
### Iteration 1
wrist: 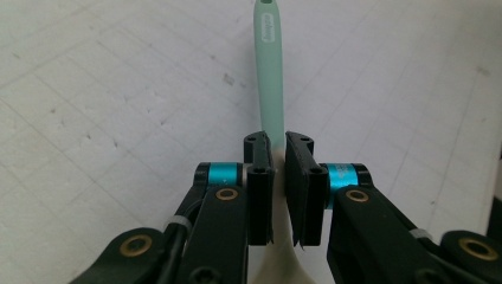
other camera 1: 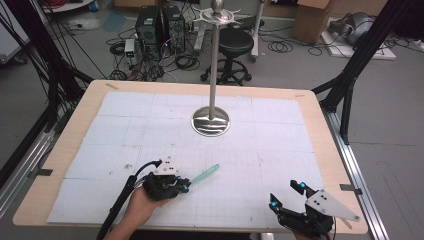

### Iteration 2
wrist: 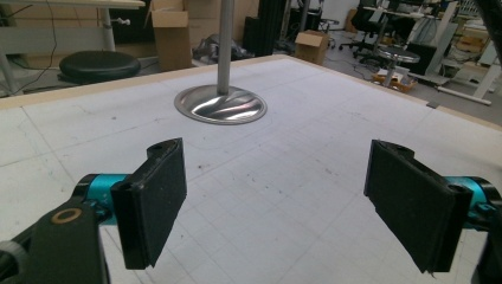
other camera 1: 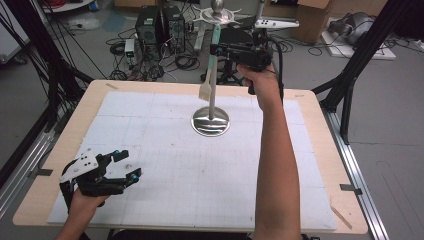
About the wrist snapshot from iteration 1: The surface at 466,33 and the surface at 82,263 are 31.6 centimetres apart.
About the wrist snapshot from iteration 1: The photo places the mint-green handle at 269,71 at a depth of 11.7 centimetres.
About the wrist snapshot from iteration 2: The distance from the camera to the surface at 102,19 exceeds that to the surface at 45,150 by 147.1 centimetres.
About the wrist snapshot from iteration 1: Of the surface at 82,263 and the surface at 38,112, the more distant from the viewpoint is the surface at 38,112.
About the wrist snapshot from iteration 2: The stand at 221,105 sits 39.2 centimetres from the camera.
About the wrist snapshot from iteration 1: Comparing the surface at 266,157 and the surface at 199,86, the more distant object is the surface at 199,86.
